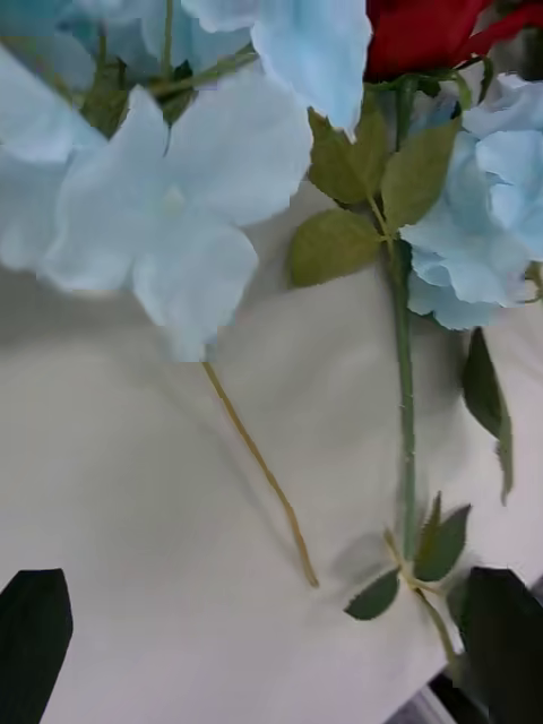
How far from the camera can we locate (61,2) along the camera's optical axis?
0.474ft

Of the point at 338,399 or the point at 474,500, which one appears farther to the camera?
the point at 474,500

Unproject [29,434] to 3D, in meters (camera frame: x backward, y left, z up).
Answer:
(-0.169, 0.092, -0.028)

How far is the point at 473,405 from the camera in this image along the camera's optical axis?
0.870 ft

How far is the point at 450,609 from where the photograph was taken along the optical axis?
0.30m

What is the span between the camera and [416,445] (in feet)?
0.86

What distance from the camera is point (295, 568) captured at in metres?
0.24

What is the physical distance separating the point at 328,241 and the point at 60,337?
12.4 cm

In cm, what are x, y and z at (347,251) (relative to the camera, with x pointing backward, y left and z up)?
(-21.3, -3.8, 5.3)

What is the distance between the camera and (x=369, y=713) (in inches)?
11.06

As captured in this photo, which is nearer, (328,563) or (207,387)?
(207,387)

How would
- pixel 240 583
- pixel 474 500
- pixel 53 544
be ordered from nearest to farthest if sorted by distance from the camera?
pixel 53 544
pixel 240 583
pixel 474 500

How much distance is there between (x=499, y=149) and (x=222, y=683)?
286 mm

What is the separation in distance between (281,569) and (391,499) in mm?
77

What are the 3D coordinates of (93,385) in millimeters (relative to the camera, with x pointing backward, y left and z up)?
(-177, 70, -9)

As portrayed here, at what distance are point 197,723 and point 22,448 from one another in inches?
6.71

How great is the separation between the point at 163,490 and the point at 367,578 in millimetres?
143

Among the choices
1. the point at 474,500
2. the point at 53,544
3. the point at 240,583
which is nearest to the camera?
the point at 53,544

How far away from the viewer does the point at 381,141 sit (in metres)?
0.20

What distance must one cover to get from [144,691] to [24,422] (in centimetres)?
14.3

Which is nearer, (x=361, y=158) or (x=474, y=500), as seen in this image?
(x=361, y=158)

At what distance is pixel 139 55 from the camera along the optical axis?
0.517 feet

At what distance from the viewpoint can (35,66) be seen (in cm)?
14.6
